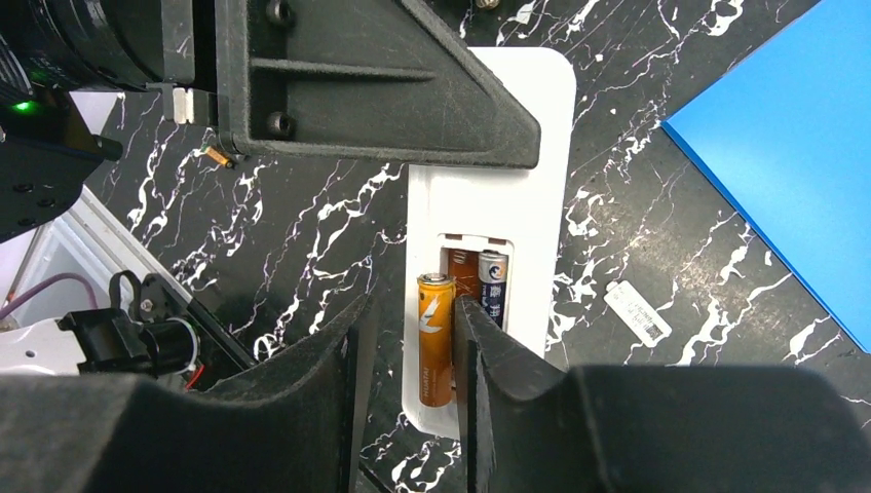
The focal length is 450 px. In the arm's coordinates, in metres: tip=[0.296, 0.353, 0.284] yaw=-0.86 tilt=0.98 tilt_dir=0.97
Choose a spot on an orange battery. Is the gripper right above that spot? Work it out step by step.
Orange battery: at (437, 287)
Where the gripper would land: (412, 303)
Gap right in the image: about 0.010 m
Gap up in the image: about 0.006 m
Image right, in the arm's axes = (cos(yaw), sin(yaw)) = (cos(-0.86), sin(-0.86)) = (0.652, -0.758)
Image up, in the arm's axes = (-sin(yaw), cos(yaw)) = (0.758, 0.652)
Move = gap right * image right + gap up * image up = 0.010 * (0.652, -0.758) + 0.006 * (0.758, 0.652) = (0.011, -0.004) m
New position = tip + move = (0.296, 0.353) + (0.011, -0.004) = (0.307, 0.349) m
Length of the move = sqrt(0.011^2 + (-0.004)^2) = 0.012 m
Lined up (within 0.02 m)? 0.012 < 0.02, so yes
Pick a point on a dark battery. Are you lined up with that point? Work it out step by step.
Dark battery: at (491, 261)
Where the gripper would land: (412, 303)
Gap right in the image: about 0.027 m
Gap up in the image: about 0.013 m
Image right, in the arm's axes = (cos(yaw), sin(yaw)) = (cos(-0.86), sin(-0.86)) = (0.652, -0.758)
Image up, in the arm's axes = (-sin(yaw), cos(yaw)) = (0.758, 0.652)
Move = gap right * image right + gap up * image up = 0.027 * (0.652, -0.758) + 0.013 * (0.758, 0.652) = (0.027, -0.012) m
New position = tip + move = (0.296, 0.353) + (0.027, -0.012) = (0.323, 0.341) m
Length of the move = sqrt(0.027^2 + (-0.012)^2) = 0.030 m
Lined up (within 0.02 m)? 0.030 >= 0.02, so no
